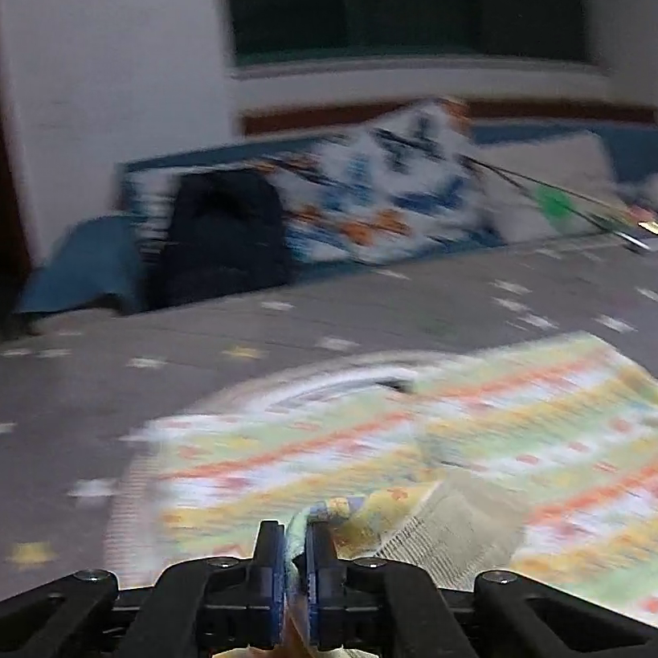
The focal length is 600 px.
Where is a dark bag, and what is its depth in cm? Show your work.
Pixel: (226, 239)
Endpoints: (164, 243), (283, 220)
Span in the image = √((283 - 164)² + (243 - 220)²) = 121 px
Physical span ≈ 29.6 cm
Depth = focal length × physical span / span in the image = 600 × 29.6 / 121 = 146.8 cm
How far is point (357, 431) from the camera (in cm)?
36.8
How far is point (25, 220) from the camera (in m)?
1.876
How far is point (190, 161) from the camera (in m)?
1.817
